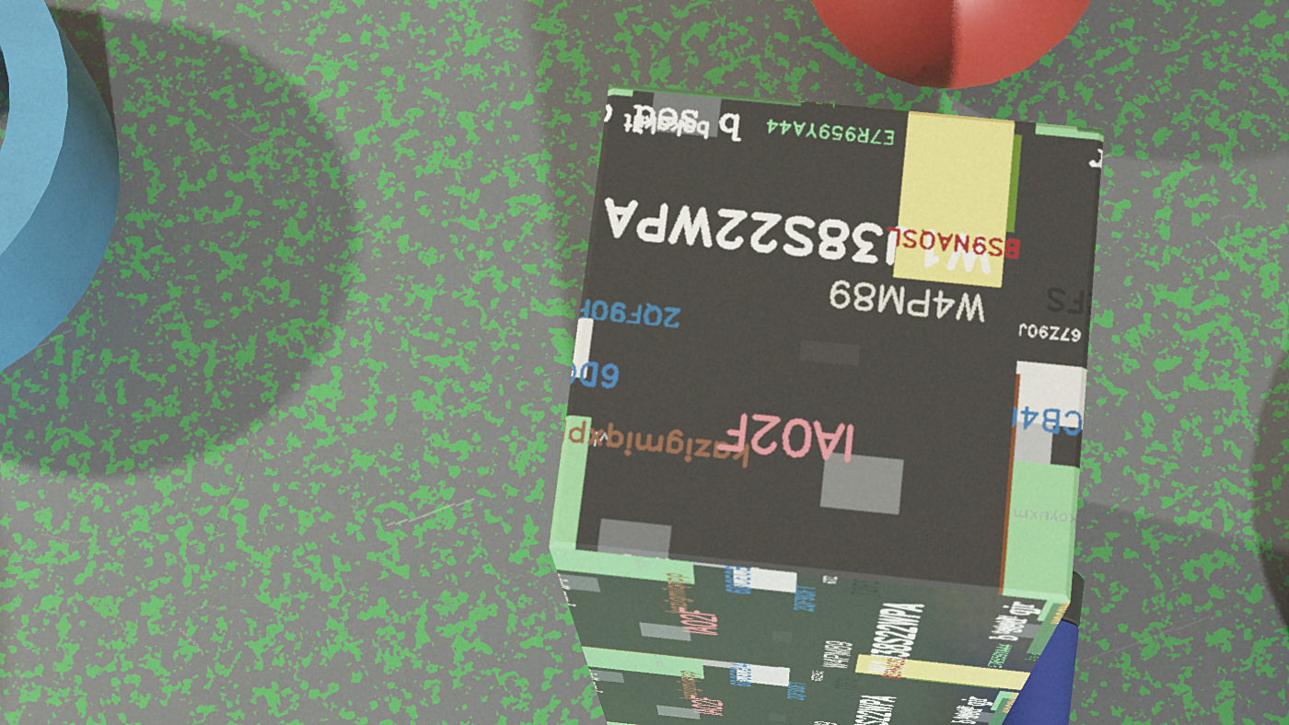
nearer item, pixel (658, 656) vs pixel (777, 387): Pixel (777, 387).
d(pixel (782, 672), the box near (825, 409)): 8.2 cm.
farther object (pixel (782, 672) | the box near (825, 409)): Pixel (782, 672).
